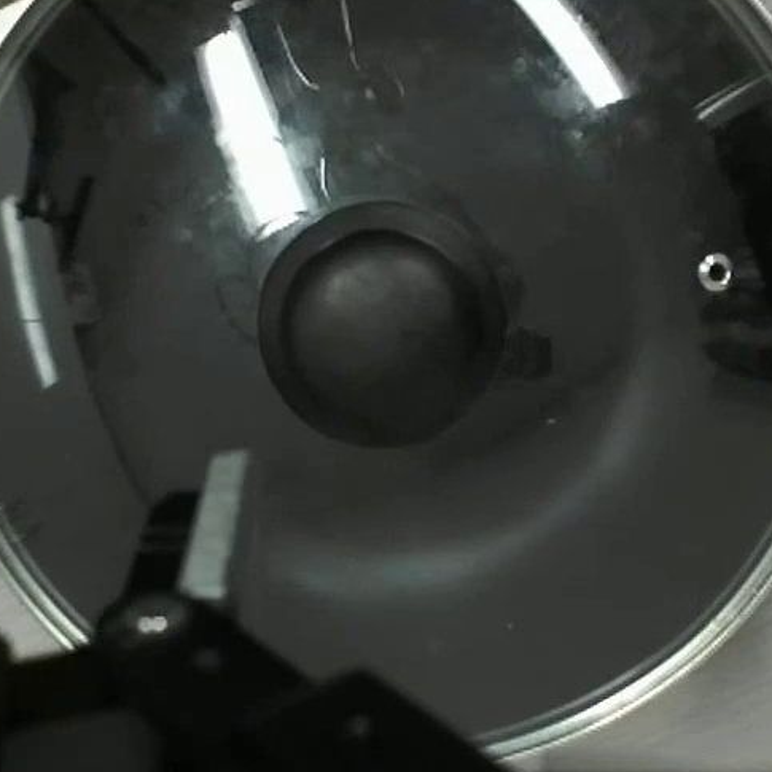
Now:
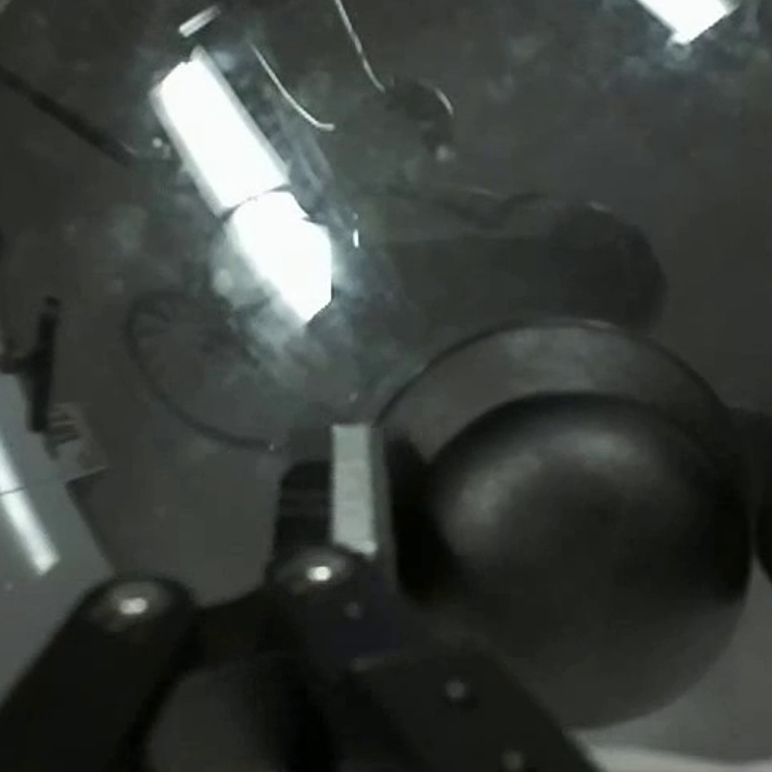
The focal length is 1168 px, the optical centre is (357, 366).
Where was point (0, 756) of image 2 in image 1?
on the gripper
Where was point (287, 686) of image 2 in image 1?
on the gripper
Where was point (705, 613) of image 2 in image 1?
[449, 371]
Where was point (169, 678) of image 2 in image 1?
on the gripper
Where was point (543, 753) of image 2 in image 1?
on the gripper
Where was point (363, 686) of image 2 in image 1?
on the gripper
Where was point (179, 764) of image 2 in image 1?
on the gripper
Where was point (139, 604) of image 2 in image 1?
on the gripper
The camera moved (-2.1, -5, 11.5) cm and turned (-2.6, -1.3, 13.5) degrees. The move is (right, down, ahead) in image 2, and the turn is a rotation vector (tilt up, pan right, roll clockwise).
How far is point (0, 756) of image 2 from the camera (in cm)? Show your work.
Match in image 1: it moves with the camera, so can't triangulate
Depth by eye ≈ 9.4 cm
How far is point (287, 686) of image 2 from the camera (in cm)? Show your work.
Match in image 1: it moves with the camera, so can't triangulate
Depth by eye ≈ 11.5 cm
